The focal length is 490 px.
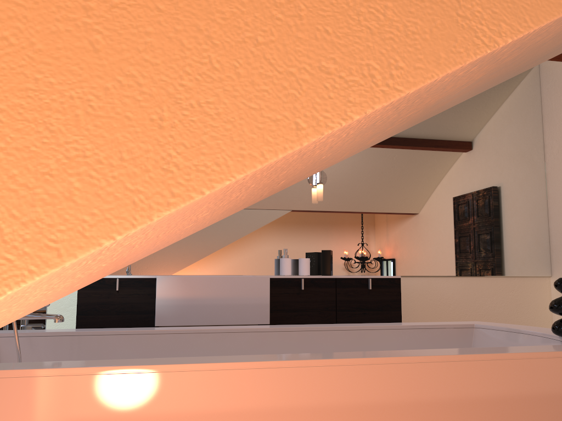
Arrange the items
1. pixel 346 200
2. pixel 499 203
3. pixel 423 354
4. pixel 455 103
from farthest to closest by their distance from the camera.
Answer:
pixel 499 203
pixel 346 200
pixel 423 354
pixel 455 103

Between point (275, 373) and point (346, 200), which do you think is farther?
point (346, 200)

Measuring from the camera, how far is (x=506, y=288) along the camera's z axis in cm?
352

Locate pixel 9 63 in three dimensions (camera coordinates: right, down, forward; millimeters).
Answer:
(-168, -103, 301)

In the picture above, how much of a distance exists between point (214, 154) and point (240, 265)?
286 cm

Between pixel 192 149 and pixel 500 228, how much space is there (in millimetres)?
3628

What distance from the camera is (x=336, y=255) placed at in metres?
3.28

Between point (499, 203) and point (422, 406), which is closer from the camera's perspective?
point (422, 406)

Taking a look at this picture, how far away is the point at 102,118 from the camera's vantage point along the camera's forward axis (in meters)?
0.31

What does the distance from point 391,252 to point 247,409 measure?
2.35m

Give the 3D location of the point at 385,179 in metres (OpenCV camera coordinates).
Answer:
(0.73, -0.35, 3.41)

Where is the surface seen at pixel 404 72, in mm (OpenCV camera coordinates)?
(90, -115, 354)

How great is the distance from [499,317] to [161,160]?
11.9 ft

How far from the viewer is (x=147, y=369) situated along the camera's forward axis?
1.14 meters

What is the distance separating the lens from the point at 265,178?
406mm

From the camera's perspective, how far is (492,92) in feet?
12.1

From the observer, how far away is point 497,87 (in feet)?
12.1

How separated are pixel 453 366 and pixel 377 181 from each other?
2229 millimetres

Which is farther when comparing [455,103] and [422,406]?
[422,406]

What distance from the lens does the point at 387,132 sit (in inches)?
25.4

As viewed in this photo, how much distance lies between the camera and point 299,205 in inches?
129

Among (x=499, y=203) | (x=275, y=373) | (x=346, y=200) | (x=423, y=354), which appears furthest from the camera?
(x=499, y=203)

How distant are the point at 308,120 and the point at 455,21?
145mm
